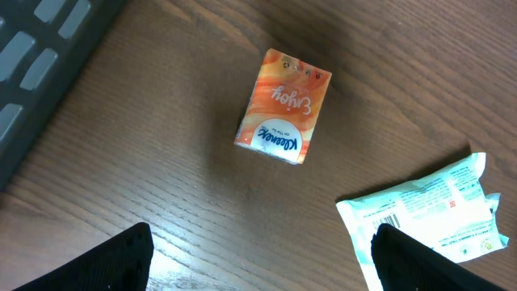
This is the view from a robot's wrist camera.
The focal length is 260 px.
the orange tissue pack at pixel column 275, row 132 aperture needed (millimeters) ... 51
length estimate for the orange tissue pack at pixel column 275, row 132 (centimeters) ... 7.4
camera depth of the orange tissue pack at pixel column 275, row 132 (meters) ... 0.190
